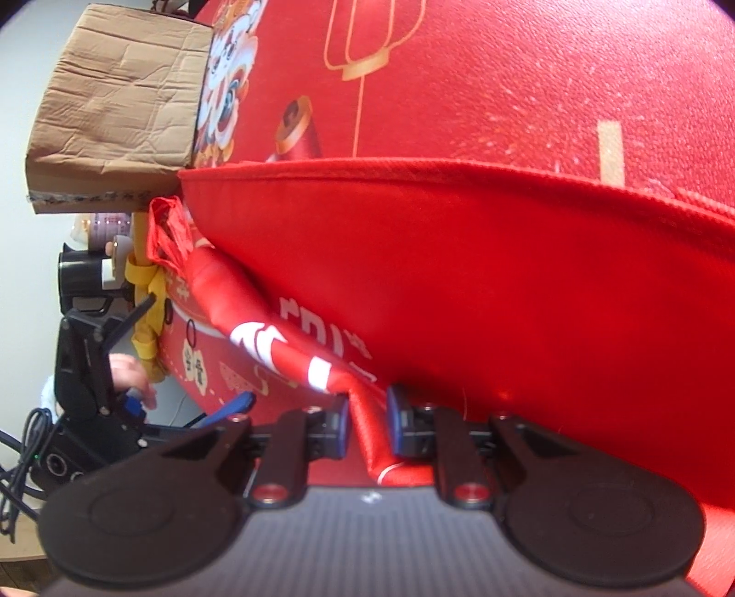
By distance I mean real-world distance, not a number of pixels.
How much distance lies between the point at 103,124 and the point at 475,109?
17.22 inches

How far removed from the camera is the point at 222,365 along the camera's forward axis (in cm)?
32.4

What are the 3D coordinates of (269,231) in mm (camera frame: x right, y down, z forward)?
(-47, -39, 154)

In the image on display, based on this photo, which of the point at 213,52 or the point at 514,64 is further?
the point at 213,52

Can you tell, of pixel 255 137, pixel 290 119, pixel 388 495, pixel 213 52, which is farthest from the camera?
pixel 213 52

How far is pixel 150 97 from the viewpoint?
1.058 ft

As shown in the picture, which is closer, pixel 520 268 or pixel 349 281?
pixel 520 268

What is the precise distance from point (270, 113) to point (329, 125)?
8.9 cm

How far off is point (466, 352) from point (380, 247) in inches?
1.73

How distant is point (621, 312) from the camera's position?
0.215 ft

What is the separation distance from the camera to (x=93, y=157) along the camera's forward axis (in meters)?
0.281

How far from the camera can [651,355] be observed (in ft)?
0.208

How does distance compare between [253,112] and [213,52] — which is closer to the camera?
[253,112]

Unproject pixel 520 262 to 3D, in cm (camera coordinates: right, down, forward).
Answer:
(3.8, -1.3, 8.0)

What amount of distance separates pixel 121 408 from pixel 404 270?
22.3 cm

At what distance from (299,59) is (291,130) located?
7.0cm

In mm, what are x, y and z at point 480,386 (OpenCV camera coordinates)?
(38, 25, 110)

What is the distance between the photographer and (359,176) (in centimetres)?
10.0

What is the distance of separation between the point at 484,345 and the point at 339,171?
0.235 feet

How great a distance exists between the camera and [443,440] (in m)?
0.081

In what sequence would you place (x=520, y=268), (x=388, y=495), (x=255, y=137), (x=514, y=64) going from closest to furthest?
(x=388, y=495)
(x=520, y=268)
(x=514, y=64)
(x=255, y=137)

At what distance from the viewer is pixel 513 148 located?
118 millimetres

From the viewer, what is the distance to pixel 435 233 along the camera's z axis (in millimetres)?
93
